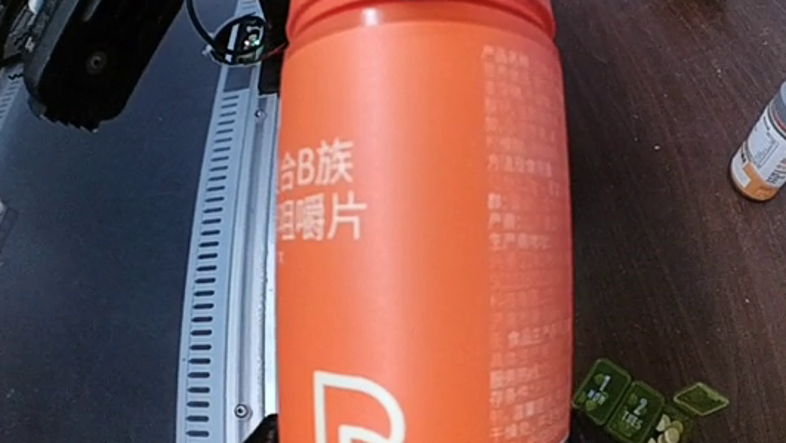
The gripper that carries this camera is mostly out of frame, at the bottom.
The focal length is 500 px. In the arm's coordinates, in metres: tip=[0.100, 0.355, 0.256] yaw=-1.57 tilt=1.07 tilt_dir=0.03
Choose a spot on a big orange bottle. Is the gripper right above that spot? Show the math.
Big orange bottle: at (425, 206)
Going straight down, the gripper lands at: (425, 438)
Offset right in the image ≈ 0.003 m
Offset up in the image ≈ 0.022 m
Image right, in the arm's axes = (cos(yaw), sin(yaw)) = (cos(-1.57), sin(-1.57)) = (0.001, -1.000)
Image up, in the arm's axes = (-sin(yaw), cos(yaw)) = (1.000, 0.001)
Move = offset right × image right + offset up × image up = 0.003 × (0.001, -1.000) + 0.022 × (1.000, 0.001) = (0.022, -0.003) m
New position = tip + move = (0.100, 0.355) + (0.022, -0.003) = (0.122, 0.352) m
Length of the move = √(0.022² + (-0.003)²) = 0.022 m
Lined up (within 0.02 m)? 0.022 ≥ 0.02, so no
